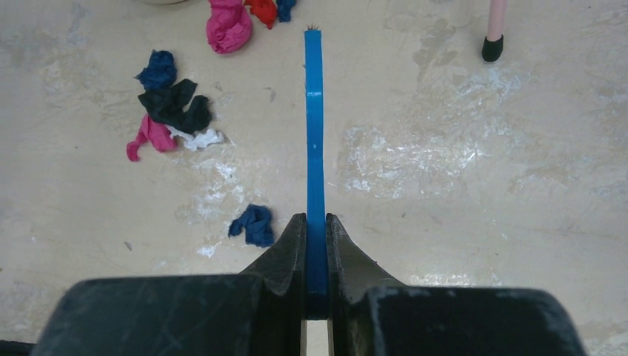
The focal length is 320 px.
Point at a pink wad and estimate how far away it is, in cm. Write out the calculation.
Location: (229, 25)
Edges: (206, 27), (252, 27)
Apparent size = 252 - 206 = 46 px
True size ~ 5.3 cm
Depth = focal length * true size / apparent size = 320 * 5.3 / 46 = 36.9 cm
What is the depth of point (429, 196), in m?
0.36
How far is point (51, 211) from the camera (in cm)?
43.5
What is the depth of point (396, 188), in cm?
36.5
